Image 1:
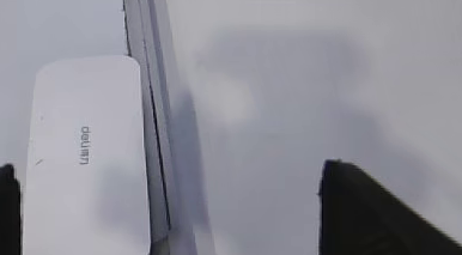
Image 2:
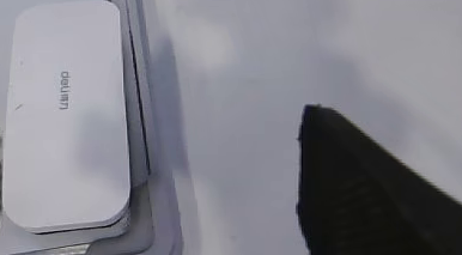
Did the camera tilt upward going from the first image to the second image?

no

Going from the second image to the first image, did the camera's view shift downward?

no

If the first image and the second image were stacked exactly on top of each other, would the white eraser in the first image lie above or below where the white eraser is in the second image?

below

